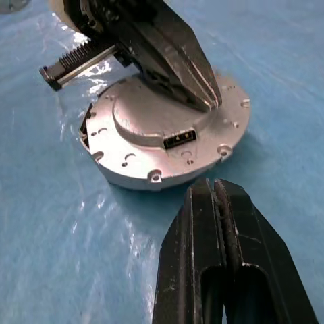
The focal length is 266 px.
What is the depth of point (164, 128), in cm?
13.7
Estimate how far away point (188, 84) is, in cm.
12.3
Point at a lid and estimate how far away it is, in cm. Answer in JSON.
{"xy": [164, 138], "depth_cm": 13.4}
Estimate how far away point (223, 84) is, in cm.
15.9
